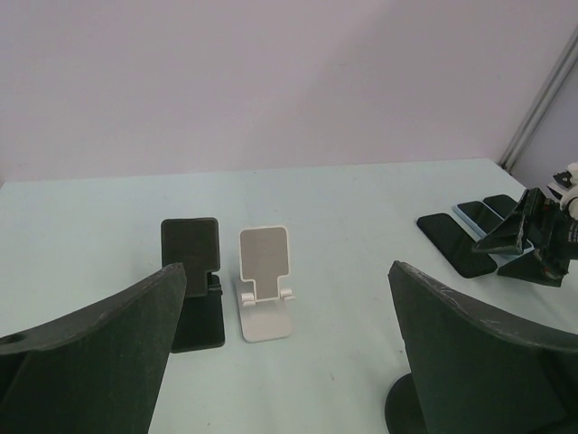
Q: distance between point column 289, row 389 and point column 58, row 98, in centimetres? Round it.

57

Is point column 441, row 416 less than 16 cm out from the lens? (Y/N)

Y

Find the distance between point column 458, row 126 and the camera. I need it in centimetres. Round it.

83

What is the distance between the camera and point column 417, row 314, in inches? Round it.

5

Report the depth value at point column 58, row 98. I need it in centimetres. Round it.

57

